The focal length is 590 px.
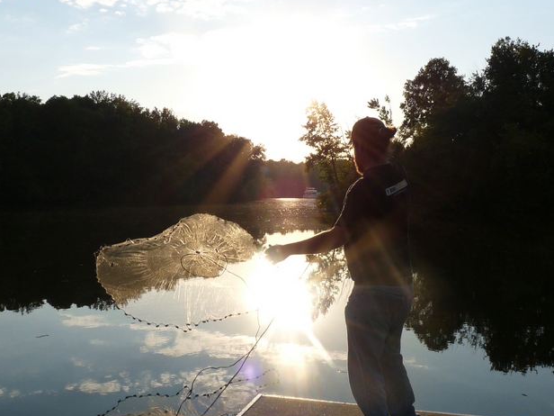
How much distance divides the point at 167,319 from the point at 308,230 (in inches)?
996

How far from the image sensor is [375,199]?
4060 millimetres

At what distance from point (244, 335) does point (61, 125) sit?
68.0m

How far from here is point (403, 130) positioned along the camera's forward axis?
67916 mm

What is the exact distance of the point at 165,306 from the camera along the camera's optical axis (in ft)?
19.7

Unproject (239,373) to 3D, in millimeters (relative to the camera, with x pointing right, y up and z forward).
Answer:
(-458, -2032, 7187)

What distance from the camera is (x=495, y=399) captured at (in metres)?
6.60

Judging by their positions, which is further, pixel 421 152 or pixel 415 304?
pixel 421 152

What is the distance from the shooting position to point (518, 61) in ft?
163

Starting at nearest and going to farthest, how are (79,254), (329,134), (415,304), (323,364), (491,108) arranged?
(323,364) → (415,304) → (79,254) → (491,108) → (329,134)

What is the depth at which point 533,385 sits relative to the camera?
7.10 meters

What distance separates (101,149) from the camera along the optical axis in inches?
3041

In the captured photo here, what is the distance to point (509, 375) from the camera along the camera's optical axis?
7.45m

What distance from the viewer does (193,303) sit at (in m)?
6.10

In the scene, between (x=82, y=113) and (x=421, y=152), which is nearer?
(x=421, y=152)

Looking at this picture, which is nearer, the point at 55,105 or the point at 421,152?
the point at 421,152

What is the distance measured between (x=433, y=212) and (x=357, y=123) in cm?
4581

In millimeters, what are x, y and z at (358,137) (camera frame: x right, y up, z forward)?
(585, 506, 4252)

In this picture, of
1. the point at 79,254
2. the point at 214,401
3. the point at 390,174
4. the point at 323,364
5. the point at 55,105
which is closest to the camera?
the point at 390,174

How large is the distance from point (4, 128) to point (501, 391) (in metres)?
66.4

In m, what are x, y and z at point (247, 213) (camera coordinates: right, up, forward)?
(-2.64, -0.54, 53.20)

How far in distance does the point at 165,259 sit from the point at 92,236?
2207 centimetres

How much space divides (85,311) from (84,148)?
66.5m
